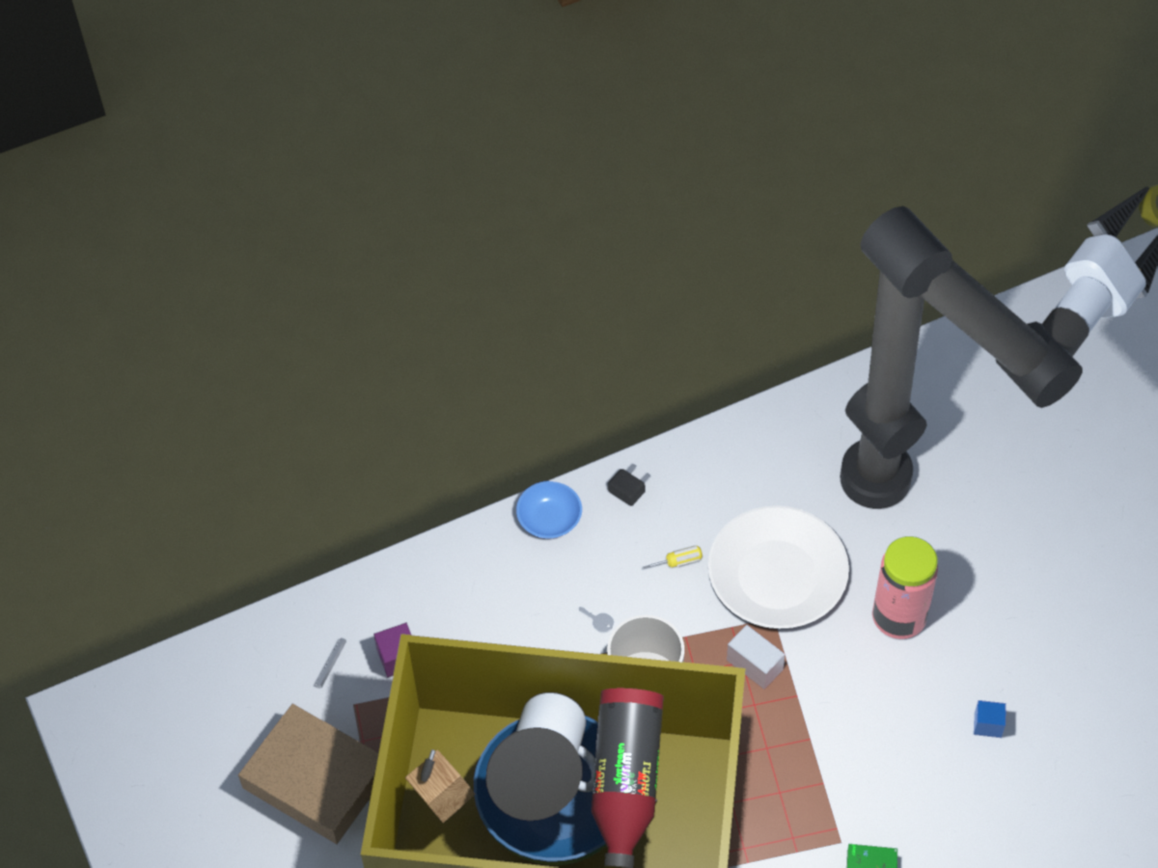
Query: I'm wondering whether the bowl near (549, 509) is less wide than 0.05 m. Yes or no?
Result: No.
